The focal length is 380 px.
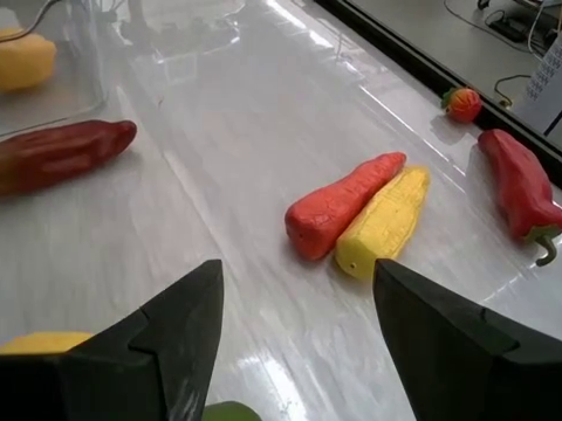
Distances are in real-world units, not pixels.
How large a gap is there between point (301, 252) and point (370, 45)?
13.18 inches

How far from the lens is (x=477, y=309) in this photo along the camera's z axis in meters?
0.08

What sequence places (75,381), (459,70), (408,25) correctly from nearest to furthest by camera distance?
(75,381)
(459,70)
(408,25)

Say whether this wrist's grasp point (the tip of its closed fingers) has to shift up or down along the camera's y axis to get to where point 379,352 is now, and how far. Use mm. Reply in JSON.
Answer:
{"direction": "down", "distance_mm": 66}

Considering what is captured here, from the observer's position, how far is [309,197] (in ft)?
0.87

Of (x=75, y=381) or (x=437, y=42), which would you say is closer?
(x=75, y=381)

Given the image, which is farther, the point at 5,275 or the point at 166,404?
the point at 5,275

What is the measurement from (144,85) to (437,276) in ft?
1.06

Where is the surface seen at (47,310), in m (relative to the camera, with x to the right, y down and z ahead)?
(-0.143, 0.061, 0.224)

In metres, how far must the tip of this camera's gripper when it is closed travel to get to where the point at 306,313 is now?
0.14

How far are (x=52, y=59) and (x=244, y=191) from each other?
0.23 meters

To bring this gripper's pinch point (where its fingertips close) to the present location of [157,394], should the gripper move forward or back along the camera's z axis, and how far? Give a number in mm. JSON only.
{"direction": "back", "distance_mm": 52}

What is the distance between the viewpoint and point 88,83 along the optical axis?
0.38m

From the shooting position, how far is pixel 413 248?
0.930 feet

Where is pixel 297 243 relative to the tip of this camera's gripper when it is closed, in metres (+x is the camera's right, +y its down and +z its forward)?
(0.006, 0.003, 0.149)

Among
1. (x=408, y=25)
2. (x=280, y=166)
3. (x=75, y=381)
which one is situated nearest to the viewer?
(x=75, y=381)

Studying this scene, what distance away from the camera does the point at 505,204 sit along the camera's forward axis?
30.6 centimetres

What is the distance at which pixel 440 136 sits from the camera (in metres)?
0.37

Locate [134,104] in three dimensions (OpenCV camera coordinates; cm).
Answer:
(-14.2, -10.2, 36.1)

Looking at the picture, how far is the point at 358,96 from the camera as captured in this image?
40.3 cm

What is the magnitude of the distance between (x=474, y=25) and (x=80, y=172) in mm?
3027

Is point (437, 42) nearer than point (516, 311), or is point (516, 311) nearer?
point (516, 311)

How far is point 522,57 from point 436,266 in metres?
2.71

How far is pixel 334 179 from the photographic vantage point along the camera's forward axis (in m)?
0.32

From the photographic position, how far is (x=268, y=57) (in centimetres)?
43.9

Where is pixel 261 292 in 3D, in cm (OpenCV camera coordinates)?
(-1.3, 5.4, 24.7)

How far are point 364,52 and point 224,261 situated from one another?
0.34 metres
